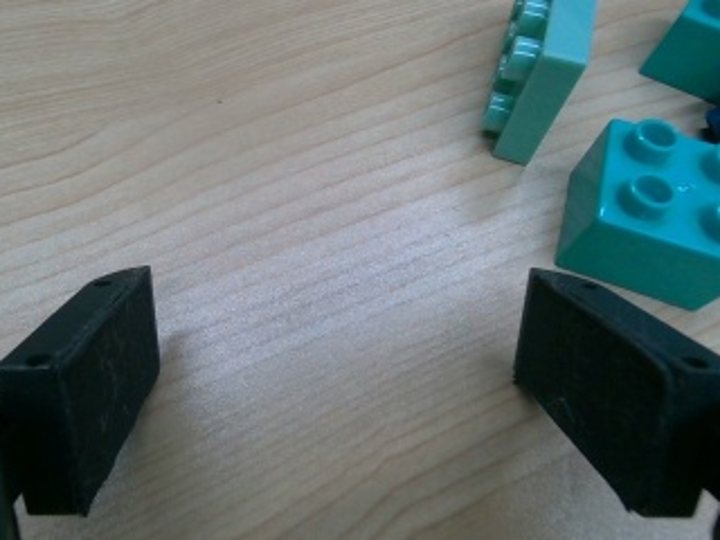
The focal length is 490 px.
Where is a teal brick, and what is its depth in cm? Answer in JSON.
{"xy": [669, 221], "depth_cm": 9.9}
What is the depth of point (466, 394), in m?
0.101
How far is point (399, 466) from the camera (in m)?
0.094
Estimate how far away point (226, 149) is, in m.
0.132
